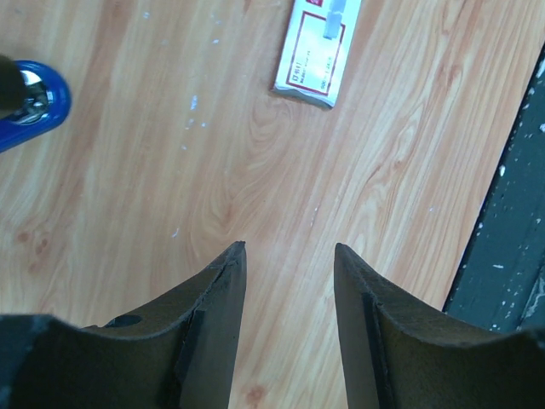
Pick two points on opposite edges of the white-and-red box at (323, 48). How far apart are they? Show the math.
True span ≈ 3.8 cm
Edge pixels: (285, 39), (347, 54)
Span in pixels = √((347 - 285)² + (54 - 39)²) = 64 px
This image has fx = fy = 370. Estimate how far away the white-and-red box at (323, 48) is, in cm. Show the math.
Depth = focal length × true span / span in pixels = 370 × 3.8 / 64 = 22.0 cm
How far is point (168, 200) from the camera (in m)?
0.224
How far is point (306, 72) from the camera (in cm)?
21.7
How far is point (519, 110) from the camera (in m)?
0.262
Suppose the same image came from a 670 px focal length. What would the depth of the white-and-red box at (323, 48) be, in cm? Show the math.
Depth = focal length × true span / span in pixels = 670 × 3.8 / 64 = 39.8 cm
